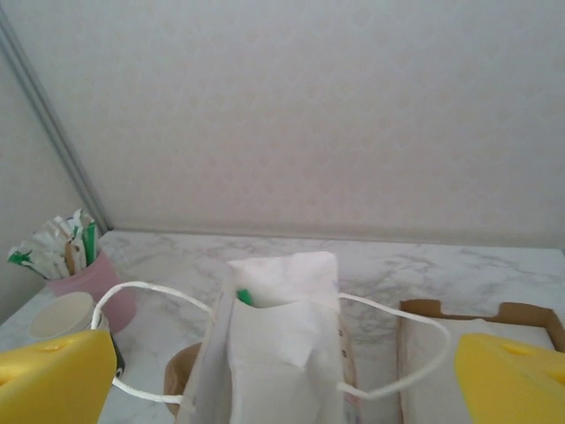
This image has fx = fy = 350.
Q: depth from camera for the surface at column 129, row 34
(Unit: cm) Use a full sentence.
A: The distance from the camera to the surface at column 129, row 34 comes out to 68.5 cm.
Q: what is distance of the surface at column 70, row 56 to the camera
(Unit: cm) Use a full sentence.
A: The depth of the surface at column 70, row 56 is 76.3 cm.
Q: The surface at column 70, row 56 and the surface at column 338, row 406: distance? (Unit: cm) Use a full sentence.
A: Between the surface at column 70, row 56 and the surface at column 338, row 406, the distance is 87.9 cm.
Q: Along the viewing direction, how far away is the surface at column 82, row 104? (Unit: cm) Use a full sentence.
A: Seen from the camera, the surface at column 82, row 104 lies at a depth of 82.9 cm.
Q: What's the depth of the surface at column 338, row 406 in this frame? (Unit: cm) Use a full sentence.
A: Looking through the camera, the surface at column 338, row 406 is about 22.5 cm away.
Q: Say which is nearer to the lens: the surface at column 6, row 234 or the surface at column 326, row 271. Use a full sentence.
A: The surface at column 6, row 234 and the surface at column 326, row 271 differ in depth, and the closer of them is the surface at column 326, row 271.
